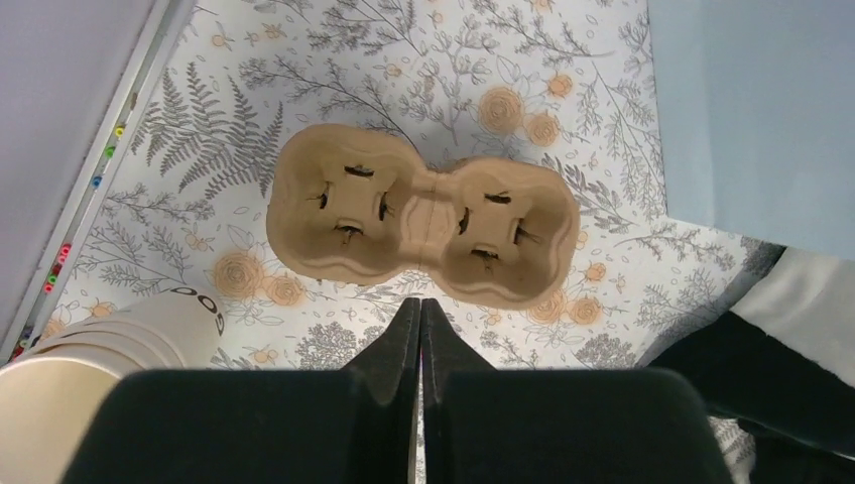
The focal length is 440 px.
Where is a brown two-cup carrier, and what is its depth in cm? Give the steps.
Position in the image: (423, 217)
Endpoints: (272, 191), (574, 247)
Size in the image = √((574 - 272)² + (247 - 191)²) = 307 px
Actual size ≈ 19.4 cm
Distance = focal length × actual size / size in the image = 440 × 19.4 / 307 = 27.8 cm
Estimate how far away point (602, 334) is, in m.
0.424
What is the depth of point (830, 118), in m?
0.231
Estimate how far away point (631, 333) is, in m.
0.428
